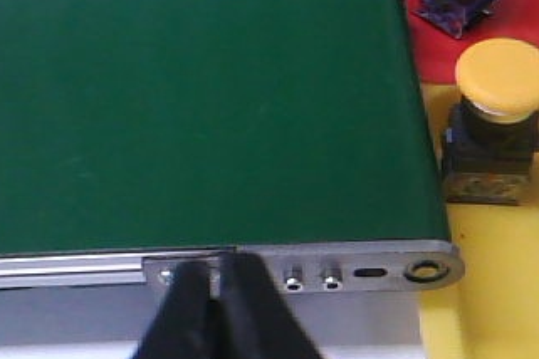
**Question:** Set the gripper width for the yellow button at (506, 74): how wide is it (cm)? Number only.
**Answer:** 3.5

